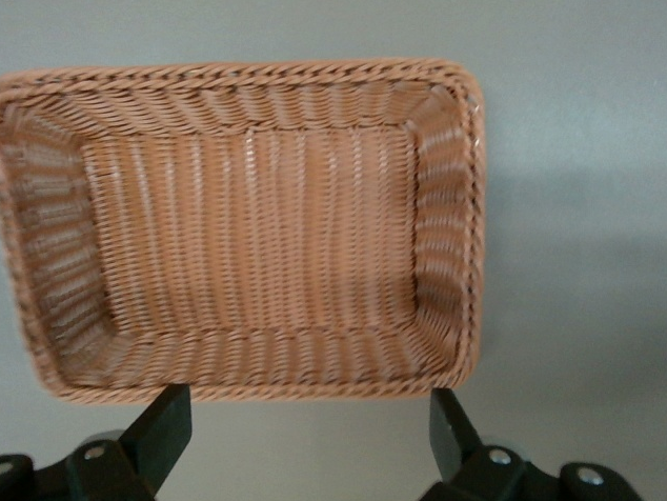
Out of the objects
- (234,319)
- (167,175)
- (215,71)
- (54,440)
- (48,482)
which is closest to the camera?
(48,482)

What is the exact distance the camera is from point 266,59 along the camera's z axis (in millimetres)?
329

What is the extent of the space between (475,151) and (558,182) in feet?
0.384

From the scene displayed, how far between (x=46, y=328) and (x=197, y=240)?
0.430ft

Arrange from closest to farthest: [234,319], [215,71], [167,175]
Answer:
[215,71] < [167,175] < [234,319]

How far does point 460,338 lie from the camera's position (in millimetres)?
312

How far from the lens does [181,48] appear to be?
32.7 cm

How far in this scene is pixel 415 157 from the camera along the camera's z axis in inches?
13.33

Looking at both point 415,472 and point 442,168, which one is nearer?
point 442,168

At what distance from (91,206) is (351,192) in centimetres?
22.1

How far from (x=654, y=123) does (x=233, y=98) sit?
0.346 metres

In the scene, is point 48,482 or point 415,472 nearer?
point 48,482

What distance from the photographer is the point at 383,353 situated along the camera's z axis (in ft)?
1.134

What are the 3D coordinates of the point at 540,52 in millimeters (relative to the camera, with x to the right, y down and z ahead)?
(168, -161, 329)

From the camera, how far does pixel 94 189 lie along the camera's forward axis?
34.1cm

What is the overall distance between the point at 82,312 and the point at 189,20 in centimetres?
25.4

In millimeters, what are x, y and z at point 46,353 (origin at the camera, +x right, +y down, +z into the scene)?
(-221, 79, 312)

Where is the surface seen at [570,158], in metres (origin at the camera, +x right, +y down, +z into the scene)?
(0.203, -0.079, 0.345)

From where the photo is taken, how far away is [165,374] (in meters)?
0.333

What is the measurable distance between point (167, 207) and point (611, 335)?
1.374ft

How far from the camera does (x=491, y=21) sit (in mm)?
325

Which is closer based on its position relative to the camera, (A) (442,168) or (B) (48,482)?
(B) (48,482)

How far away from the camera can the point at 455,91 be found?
27.7 cm
